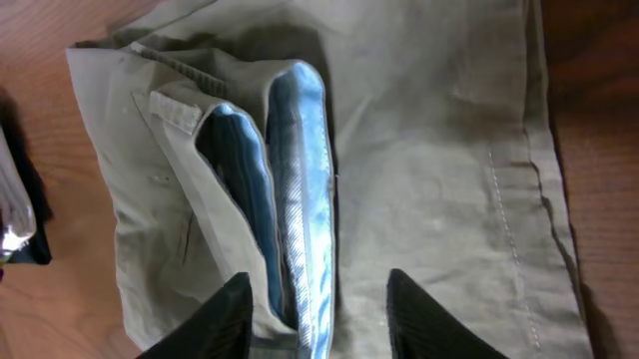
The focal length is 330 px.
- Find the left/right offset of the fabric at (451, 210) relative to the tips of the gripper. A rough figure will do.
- Right by 7 centimeters
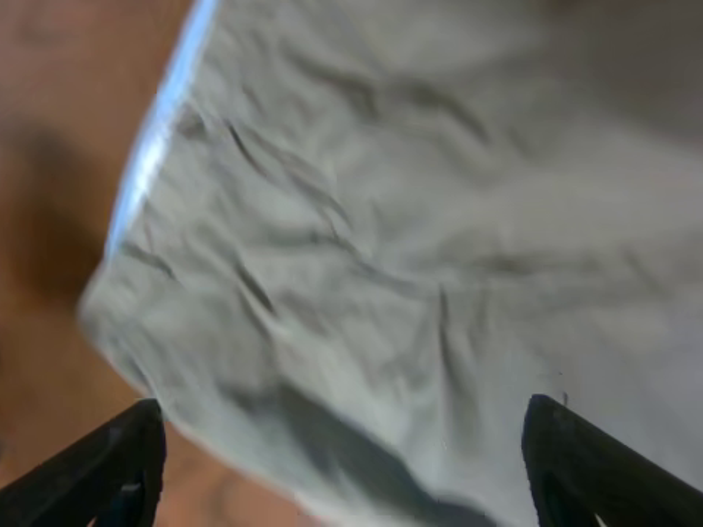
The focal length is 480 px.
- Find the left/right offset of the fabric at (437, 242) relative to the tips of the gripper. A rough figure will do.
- Right by 6 centimeters
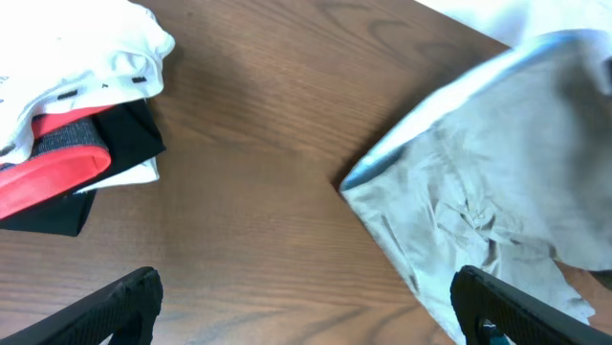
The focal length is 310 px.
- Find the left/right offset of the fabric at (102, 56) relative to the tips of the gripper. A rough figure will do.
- Left by 15 centimeters
